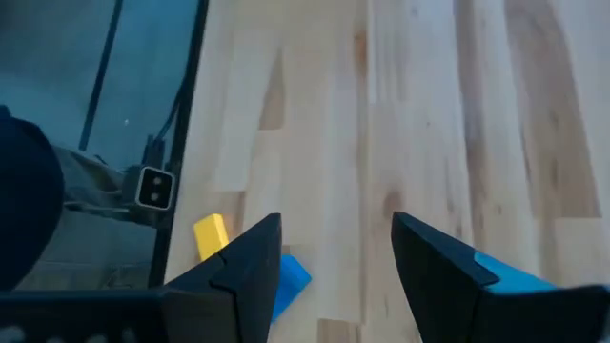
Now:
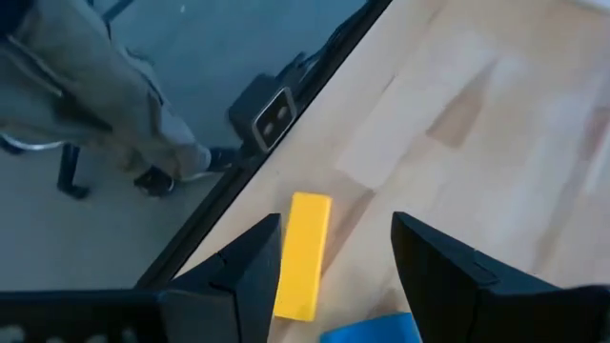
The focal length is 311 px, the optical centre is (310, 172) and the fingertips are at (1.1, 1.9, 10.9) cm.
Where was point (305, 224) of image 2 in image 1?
[208, 241]
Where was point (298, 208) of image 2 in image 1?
[200, 233]
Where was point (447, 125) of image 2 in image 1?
[270, 114]
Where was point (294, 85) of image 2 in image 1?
[161, 155]
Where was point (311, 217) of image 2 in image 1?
[211, 236]
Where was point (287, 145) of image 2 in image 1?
[182, 195]
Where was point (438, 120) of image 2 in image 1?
[263, 113]
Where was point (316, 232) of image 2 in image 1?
[217, 242]
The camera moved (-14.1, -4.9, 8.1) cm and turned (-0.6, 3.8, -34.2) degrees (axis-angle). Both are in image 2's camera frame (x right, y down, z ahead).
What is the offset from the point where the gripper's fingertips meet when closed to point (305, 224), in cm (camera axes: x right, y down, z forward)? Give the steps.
In image 1: (208, 241)
Lens distortion: small
With the camera's turn undone = (208, 241) rotated by (0.6, -3.8, 34.2) degrees = (165, 163)
Parallax in x = 165 - 305 = -140 px
Pixels from centre = 165 - 310 = -145 px
Depth = (focal length · move right - pixels from centre · move ahead) / parallax = (311 · (-14.1) - (-145) · 8.1) / (-140) = (-4385.1 - (-1174.5)) / (-140) = -3210.6 / (-140) = 22.9 cm
Right of the camera = (x - centre x) · depth / focal length = (305 - 310) · 22.9 / 311 = -0.4 cm
Down from the camera = (y - centre y) · depth / focal length = (224 - 172) · 22.9 / 311 = 3.8 cm
Offset = (right, down, depth) - fingertips = (-0.4, 3.8, 22.9) - (1.1, 1.9, 10.9) = (-1.5, 1.9, 12.0) cm
Between the fingers? no
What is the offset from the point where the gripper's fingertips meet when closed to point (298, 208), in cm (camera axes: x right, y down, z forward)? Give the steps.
In image 1: (200, 233)
Lens distortion: small
With the camera's turn undone = (200, 233) rotated by (0.6, -3.8, 34.2) degrees = (162, 151)
Parallax in x = 162 - 298 = -136 px
Pixels from centre = 162 - 310 = -148 px
Depth = (focal length · move right - pixels from centre · move ahead) / parallax = (311 · (-14.1) - (-148) · 8.1) / (-136) = (-4385.1 - (-1198.8)) / (-136) = -3186.3 / (-136) = 23.4 cm
Right of the camera = (x - centre x) · depth / focal length = (298 - 310) · 23.4 / 311 = -0.9 cm
Down from the camera = (y - centre y) · depth / focal length = (208 - 172) · 23.4 / 311 = 2.7 cm
Offset = (right, down, depth) - fingertips = (-0.9, 2.7, 23.4) - (1.1, 1.9, 10.9) = (-2.0, 0.8, 12.5) cm
Between the fingers? no
